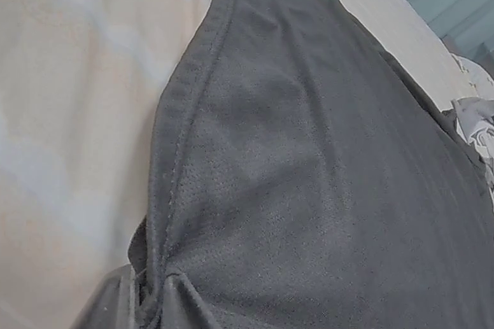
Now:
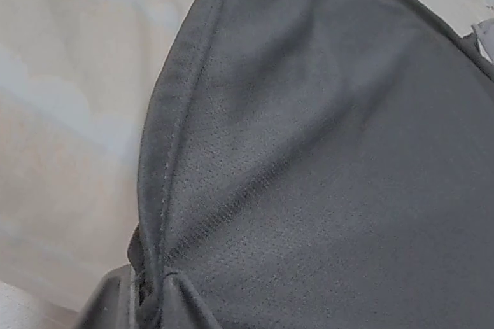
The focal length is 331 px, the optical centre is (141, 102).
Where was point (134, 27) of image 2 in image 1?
[85, 45]
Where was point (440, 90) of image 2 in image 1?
[410, 165]
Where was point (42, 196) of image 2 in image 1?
out of view
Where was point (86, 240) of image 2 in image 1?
out of view
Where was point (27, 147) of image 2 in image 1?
out of view
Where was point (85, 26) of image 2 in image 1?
[29, 34]
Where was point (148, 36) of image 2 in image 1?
[98, 58]
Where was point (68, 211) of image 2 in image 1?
out of view
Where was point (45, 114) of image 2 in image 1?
out of view
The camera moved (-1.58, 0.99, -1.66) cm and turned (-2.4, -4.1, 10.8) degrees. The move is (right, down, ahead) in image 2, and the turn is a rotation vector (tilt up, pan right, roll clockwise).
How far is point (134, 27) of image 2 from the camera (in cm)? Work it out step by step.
Match in image 1: (85, 45)
Lens distortion: small
With the camera's turn undone = (85, 45) rotated by (2.4, 4.1, -10.8) degrees = (98, 41)
Disparity in x = 98 - 134 = -36 px
Pixels from centre = 98 - 141 = -43 px
Depth = (focal length · move right - pixels from centre · move ahead) / disparity = (331 · (-1.58) - (-43) · (-1.66)) / (-36) = (-522.98 - 71.38) / (-36) = -594.36 / (-36) = 16.5 cm
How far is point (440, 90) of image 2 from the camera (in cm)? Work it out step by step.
Match in image 1: (410, 165)
Lens distortion: too large to triangulate
Estimated depth ≈ 23.6 cm
